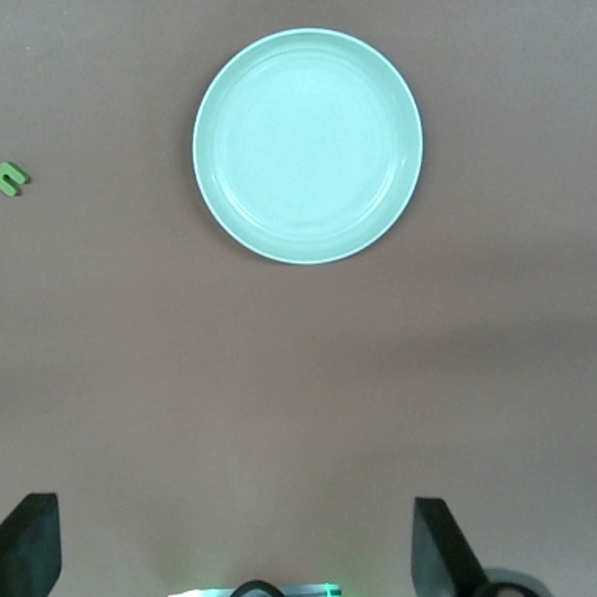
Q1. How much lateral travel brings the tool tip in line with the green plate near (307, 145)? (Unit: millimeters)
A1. right 38 mm

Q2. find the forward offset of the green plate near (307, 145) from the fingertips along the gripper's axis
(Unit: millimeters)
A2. 392 mm

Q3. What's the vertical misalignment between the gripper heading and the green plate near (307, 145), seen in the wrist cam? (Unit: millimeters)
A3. up 146 mm

